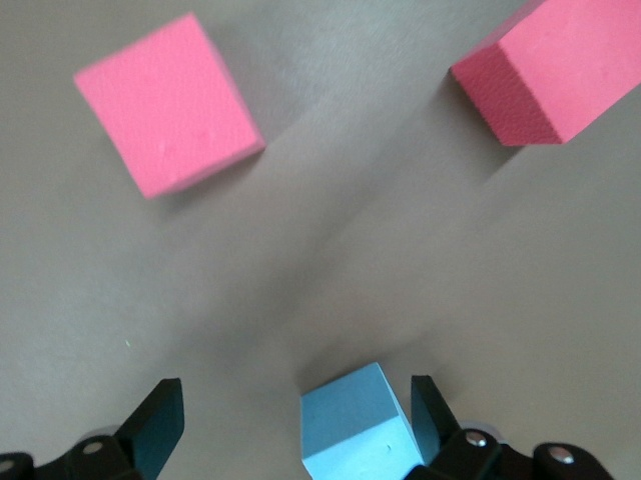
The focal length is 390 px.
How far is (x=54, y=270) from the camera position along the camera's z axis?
0.24 meters

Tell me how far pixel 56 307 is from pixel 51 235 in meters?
0.05

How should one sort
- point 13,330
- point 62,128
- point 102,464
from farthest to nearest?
point 13,330
point 62,128
point 102,464

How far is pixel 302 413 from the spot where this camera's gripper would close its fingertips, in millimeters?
108

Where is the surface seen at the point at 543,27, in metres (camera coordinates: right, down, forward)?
(0.100, -0.097, 0.174)

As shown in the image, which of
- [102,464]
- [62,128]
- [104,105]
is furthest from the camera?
[62,128]

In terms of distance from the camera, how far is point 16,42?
0.21 m

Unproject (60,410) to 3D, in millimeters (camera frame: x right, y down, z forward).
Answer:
(-180, 116, 264)

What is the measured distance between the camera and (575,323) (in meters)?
0.27

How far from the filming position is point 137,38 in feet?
0.71

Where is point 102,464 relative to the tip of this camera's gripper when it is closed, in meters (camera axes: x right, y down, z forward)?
(-0.044, -0.004, -0.069)

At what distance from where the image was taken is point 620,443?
297 millimetres

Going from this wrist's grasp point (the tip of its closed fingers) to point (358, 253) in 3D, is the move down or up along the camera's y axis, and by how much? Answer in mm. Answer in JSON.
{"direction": "up", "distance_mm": 52}

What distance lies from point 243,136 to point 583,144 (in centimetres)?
21.5

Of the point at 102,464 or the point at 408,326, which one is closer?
the point at 102,464

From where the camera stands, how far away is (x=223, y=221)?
0.796 feet

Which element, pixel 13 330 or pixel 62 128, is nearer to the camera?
pixel 62 128

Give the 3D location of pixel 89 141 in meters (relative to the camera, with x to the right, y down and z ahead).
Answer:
(-0.138, -0.059, 0.228)

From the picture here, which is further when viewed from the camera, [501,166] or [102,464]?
[501,166]

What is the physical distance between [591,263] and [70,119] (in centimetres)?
34.5

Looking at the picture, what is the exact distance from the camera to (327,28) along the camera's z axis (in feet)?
0.73

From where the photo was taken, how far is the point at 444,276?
0.850 feet

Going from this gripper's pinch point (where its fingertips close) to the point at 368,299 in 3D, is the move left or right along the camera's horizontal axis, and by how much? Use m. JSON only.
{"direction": "right", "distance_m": 0.041}

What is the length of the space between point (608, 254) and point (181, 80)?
285 millimetres

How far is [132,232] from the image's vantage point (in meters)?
0.24

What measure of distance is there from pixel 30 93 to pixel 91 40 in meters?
0.05

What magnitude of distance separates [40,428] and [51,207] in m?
0.16
